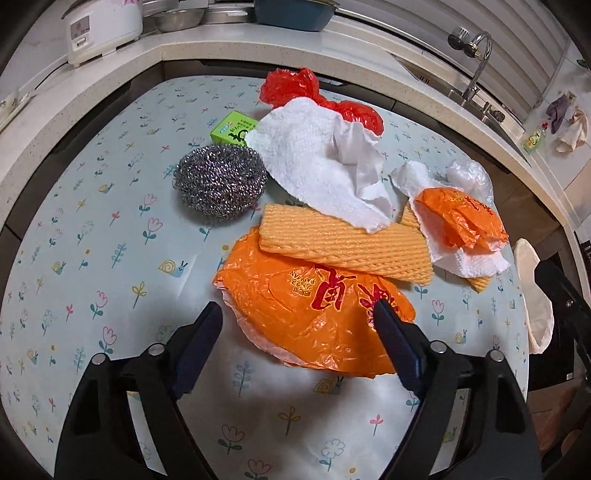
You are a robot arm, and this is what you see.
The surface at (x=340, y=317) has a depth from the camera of 12.0 centimeters.
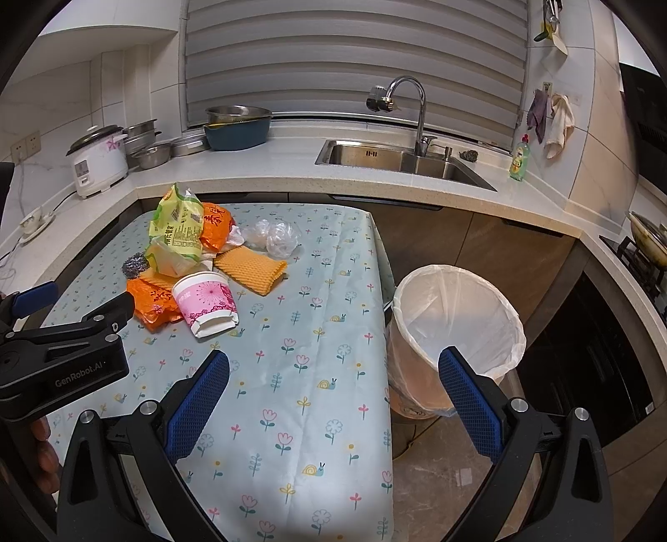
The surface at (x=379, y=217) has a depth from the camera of 66.4 centimeters.
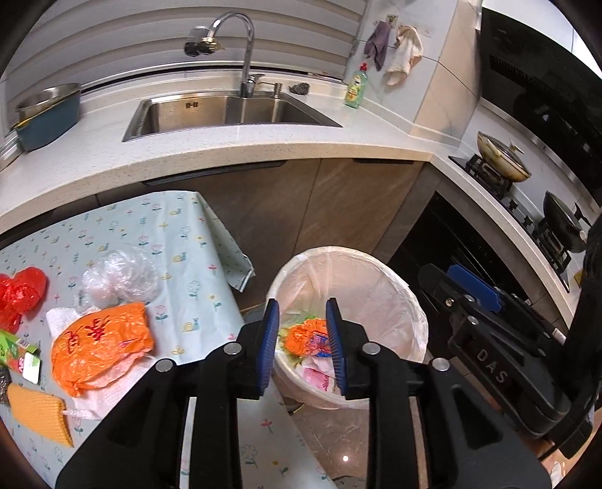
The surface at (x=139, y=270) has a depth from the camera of 21.0 centimeters.
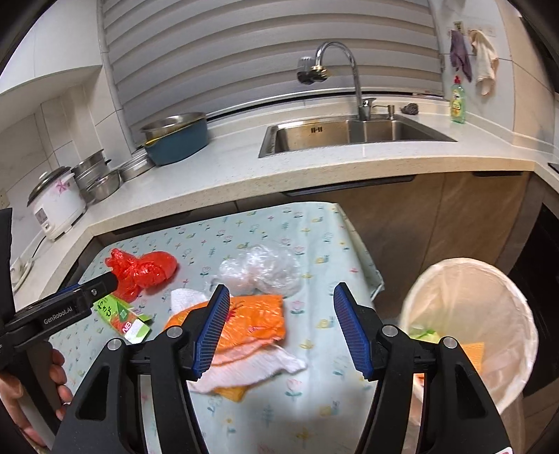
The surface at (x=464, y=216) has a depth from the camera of 47.6 centimeters.
